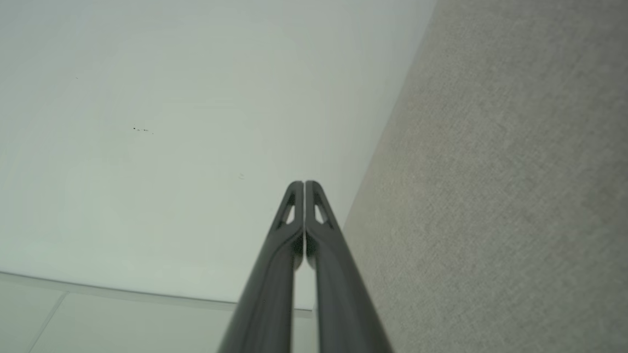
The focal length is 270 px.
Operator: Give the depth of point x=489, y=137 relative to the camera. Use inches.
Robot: About 7.5 inches.
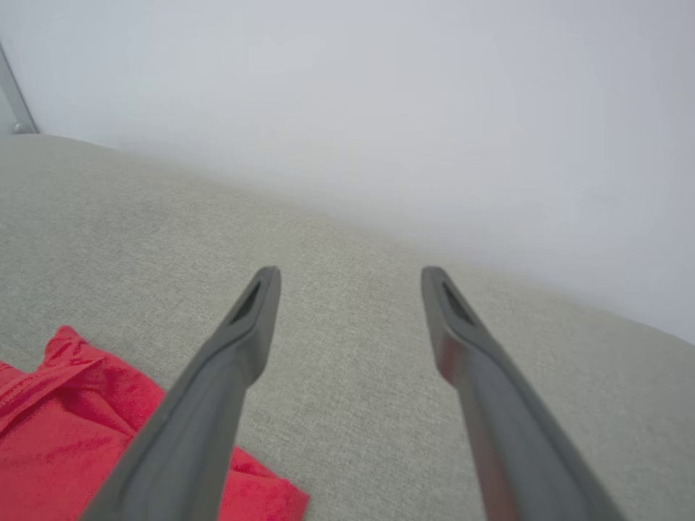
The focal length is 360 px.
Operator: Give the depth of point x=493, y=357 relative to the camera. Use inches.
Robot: About 2.9 inches.
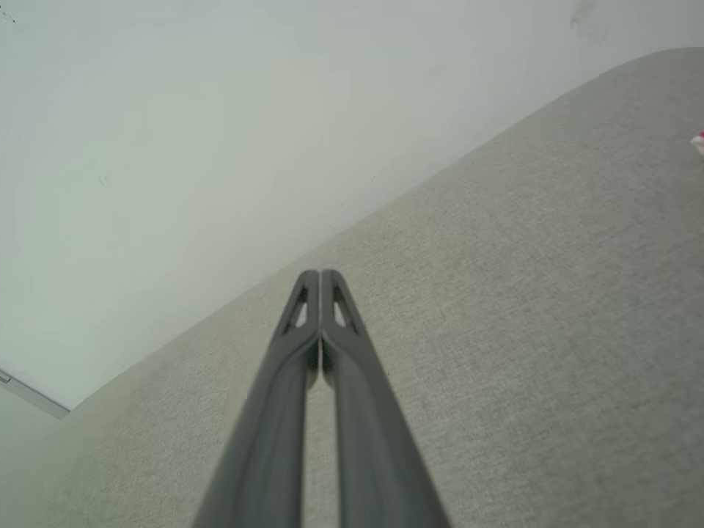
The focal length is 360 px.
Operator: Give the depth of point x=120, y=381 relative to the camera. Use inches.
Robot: About 22.2 inches.
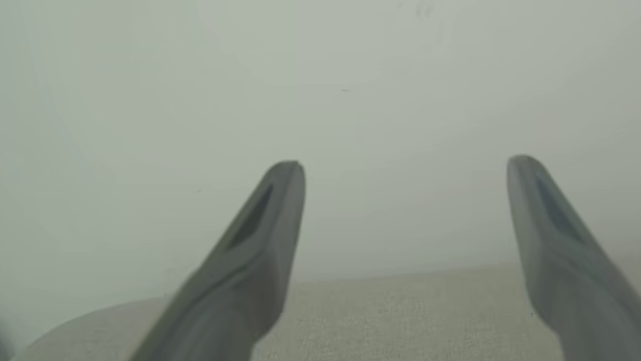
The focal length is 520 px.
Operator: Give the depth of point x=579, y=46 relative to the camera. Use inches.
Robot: About 22.3 inches.
